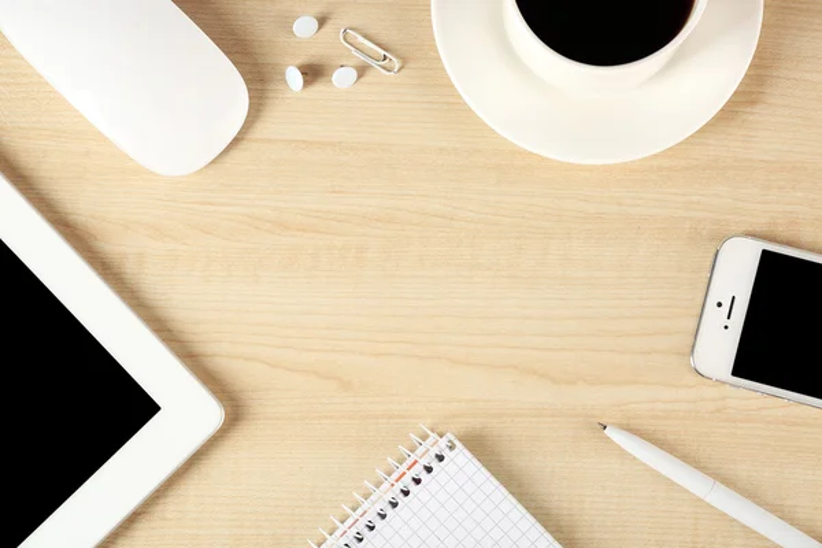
Query: Tell me how far into the scene the phone screen at (784, 326) sits, measured from the camera. Measure in meters. Just the number.
Result: 0.437
Query: How far is the phone screen at (784, 326) located from the metal paper clip at (366, 54) in meters? Just the number.
Result: 0.192
Query: distance the spot at pixel (667, 163) and the spot at pixel (634, 339)
Measure in meters. Just the number.
Result: 0.069
Query: please estimate depth for the metal paper clip
Measure in meters. Just the number.
Result: 0.447
Query: How far would I have to move to get from the spot at pixel (504, 67) to the spot at pixel (628, 219) in a straight line in meters? Just the number.
Result: 0.076
